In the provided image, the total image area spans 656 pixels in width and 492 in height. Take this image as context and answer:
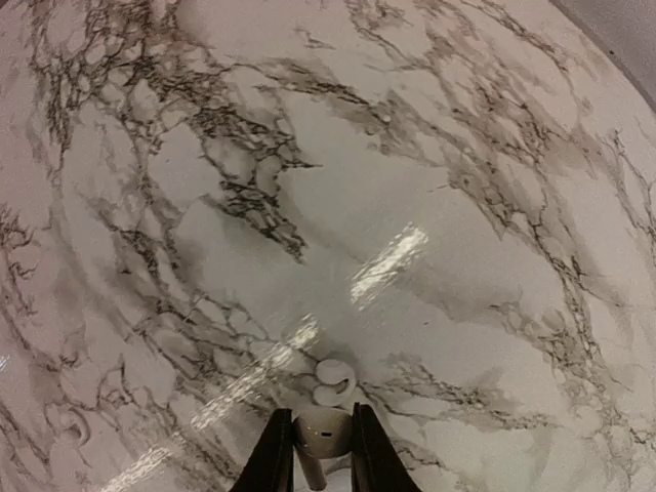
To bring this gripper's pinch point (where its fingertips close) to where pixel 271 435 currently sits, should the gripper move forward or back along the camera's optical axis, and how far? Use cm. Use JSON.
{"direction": "back", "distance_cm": 1.8}

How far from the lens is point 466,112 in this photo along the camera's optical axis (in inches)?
8.18

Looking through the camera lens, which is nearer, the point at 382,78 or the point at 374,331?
the point at 374,331

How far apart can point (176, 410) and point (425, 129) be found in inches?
9.17

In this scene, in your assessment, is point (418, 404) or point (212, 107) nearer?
point (418, 404)

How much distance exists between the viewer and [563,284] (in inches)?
7.42

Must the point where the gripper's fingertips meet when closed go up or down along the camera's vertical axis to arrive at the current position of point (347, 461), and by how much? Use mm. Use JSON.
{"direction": "down", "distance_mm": 75}

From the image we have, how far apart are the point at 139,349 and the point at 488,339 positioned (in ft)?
0.695

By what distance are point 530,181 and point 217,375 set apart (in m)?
0.228

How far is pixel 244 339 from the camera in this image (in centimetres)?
19.4

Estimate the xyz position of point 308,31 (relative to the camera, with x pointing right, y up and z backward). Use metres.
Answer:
(-0.008, 0.152, -0.223)

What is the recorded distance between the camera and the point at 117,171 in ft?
0.701

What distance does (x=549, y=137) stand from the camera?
0.203 m

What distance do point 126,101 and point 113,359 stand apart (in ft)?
0.600

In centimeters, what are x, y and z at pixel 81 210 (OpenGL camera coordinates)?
(-16.9, 2.4, -21.1)

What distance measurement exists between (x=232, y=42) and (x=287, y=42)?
4.2cm

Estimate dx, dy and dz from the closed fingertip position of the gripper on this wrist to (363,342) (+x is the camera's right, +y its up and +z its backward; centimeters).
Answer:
(2.3, -0.3, -9.7)

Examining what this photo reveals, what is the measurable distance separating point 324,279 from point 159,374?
118 millimetres

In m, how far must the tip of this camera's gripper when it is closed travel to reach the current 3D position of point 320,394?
0.099

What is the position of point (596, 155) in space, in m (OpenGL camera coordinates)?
(0.204, 0.065, -0.200)

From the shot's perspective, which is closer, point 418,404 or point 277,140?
point 418,404

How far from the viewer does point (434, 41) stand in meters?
0.217

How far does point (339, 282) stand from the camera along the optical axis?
19.6cm

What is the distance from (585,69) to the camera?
21.1 cm

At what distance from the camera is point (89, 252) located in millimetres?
206
